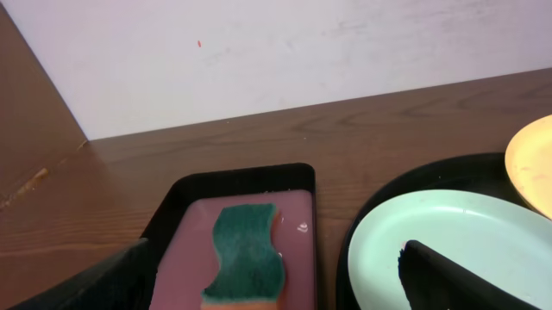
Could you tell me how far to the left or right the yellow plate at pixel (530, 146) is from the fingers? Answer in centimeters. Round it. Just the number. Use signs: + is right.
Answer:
+28
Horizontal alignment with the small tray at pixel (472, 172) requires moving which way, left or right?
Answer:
right
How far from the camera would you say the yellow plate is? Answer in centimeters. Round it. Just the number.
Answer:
31
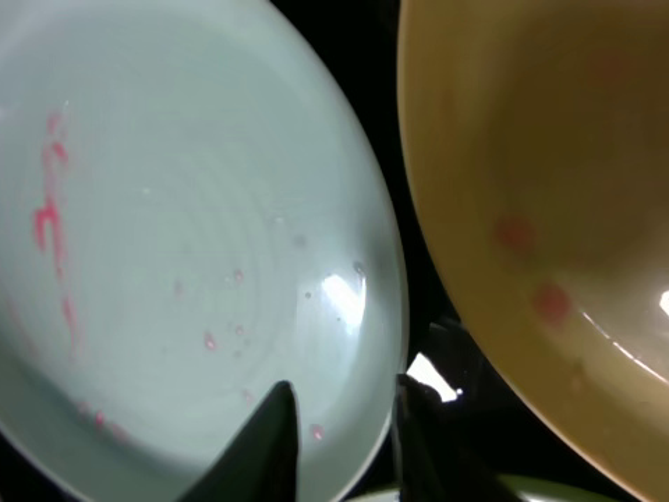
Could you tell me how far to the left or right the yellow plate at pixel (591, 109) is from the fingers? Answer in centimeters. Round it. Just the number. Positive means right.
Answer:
+5
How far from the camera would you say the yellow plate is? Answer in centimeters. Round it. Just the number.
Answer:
9
